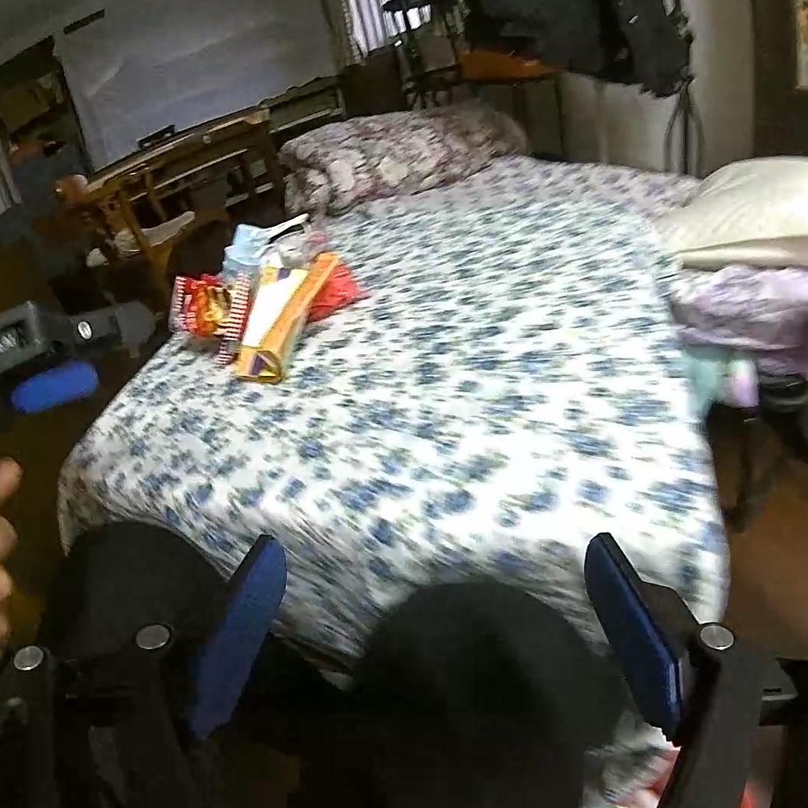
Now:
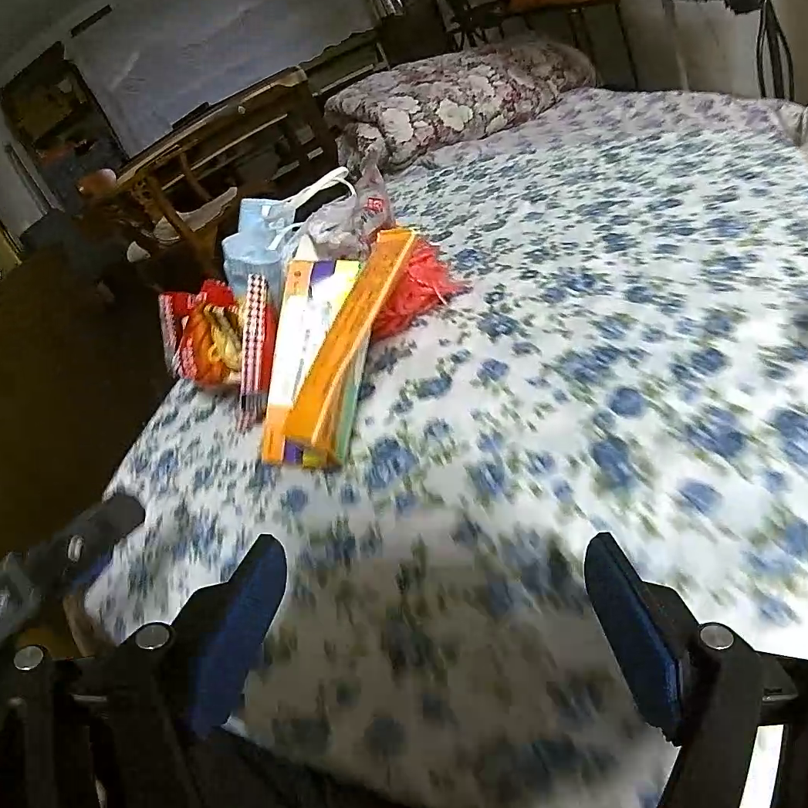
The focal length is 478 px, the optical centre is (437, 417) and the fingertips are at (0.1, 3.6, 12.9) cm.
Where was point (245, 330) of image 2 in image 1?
[233, 303]
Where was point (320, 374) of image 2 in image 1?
[280, 322]
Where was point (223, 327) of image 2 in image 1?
[219, 300]
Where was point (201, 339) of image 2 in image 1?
[202, 307]
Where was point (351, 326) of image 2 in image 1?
[298, 301]
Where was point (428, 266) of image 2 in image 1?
[346, 280]
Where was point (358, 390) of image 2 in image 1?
[295, 344]
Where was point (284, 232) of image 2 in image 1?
[263, 249]
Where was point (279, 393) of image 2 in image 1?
[251, 338]
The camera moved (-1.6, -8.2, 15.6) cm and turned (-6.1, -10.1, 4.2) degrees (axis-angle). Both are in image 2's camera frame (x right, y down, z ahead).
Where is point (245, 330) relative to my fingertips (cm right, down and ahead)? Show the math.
Same point in image 1: (233, 303)
Lens distortion: too large to triangulate
Depth ≈ 22.3 cm
Right of the camera ≈ -9.6 cm
Down from the camera ≈ -4.4 cm
Offset = (right, down, depth) - fingertips = (-9.6, -4.4, 22.3) - (0.1, 3.6, 12.9) = (-9.7, -8.0, 9.4) cm
If I closed now, would that point be between the fingertips? no
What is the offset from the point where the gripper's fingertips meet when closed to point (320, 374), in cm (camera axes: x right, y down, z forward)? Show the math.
Same point in image 1: (280, 322)
Lens distortion: too large to triangulate
Depth ≈ 18.2 cm
Right of the camera ≈ -4.6 cm
Down from the camera ≈ -1.7 cm
Offset = (right, down, depth) - fingertips = (-4.6, -1.7, 18.2) - (0.1, 3.6, 12.9) = (-4.7, -5.3, 5.3) cm
If I closed now, would that point be between the fingertips? no
